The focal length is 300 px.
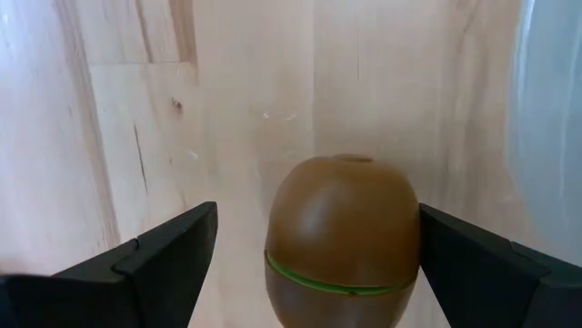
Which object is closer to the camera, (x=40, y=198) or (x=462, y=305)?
(x=462, y=305)

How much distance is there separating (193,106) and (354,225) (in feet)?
0.239

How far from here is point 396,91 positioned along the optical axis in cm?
10.5

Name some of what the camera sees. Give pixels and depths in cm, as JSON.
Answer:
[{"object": "brown kiwi", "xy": [343, 231], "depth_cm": 8.5}]

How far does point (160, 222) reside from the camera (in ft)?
0.411

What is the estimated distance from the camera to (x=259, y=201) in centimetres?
12.1

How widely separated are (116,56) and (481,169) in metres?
0.143

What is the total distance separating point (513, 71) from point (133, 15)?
0.134 m

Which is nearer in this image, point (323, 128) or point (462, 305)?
point (462, 305)

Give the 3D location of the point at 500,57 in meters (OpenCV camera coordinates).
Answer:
(0.071, -0.037, 0.100)

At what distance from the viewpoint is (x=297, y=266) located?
0.088 metres

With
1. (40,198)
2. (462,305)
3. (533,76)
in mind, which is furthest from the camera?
(40,198)

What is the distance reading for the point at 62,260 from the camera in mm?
132

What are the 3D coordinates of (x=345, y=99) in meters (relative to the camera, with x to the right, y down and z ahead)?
(0.019, -0.024, 0.107)

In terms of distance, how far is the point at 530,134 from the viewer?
0.106m

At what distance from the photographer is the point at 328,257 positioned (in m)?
0.086

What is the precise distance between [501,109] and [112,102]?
0.144 m

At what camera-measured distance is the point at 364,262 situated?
0.085 metres
